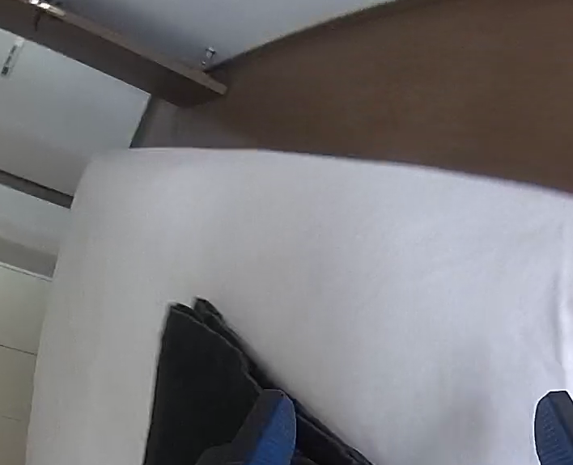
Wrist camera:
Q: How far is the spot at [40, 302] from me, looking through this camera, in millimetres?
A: 2757 mm
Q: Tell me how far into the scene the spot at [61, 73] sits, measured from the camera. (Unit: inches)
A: 136.6 in
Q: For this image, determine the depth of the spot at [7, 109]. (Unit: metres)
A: 3.285 m
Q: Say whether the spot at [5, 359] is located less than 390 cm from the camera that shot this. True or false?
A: true
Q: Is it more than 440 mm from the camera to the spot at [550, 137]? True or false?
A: true
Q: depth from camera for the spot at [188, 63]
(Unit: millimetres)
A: 2548 mm
